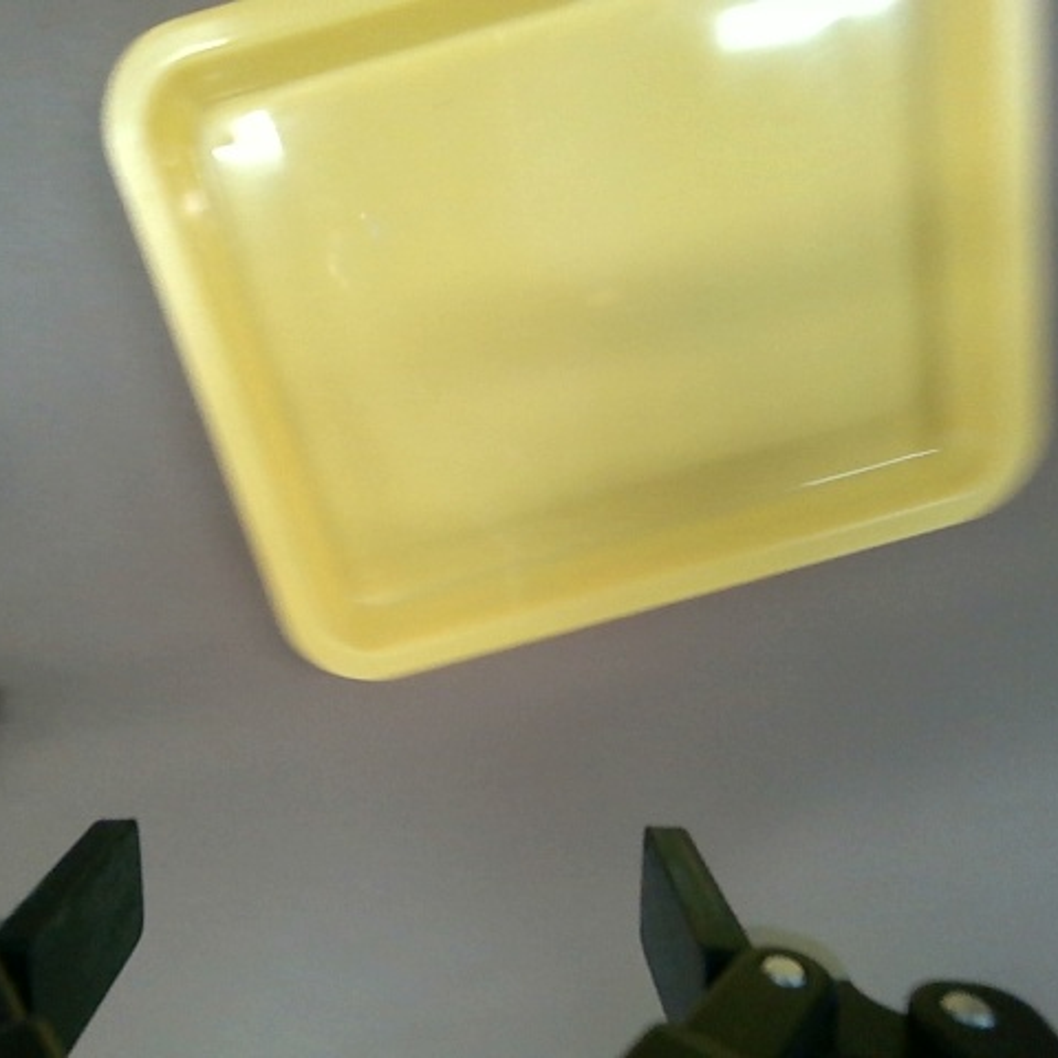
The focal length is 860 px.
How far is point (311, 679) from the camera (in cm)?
41.2
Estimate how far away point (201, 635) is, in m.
0.401
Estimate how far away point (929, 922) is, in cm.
49.0
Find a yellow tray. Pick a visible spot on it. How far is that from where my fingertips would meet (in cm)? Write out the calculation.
Where the fingertips would meet: pixel (399, 842), depth ~ 16.4 cm
Yellow tray: pixel (578, 309), depth ~ 36.0 cm
Ahead = object depth - fingertip depth = 36.0 - 16.4 = 19.6 cm
Right of the fingertips ~ 6.3 cm
Down from the fingertips ~ -15.4 cm
Distance = sqrt(ahead**2 + right**2 + down**2) = sqrt(19.6**2 + 6.3**2 + (-15.4)**2) = 25.7 cm
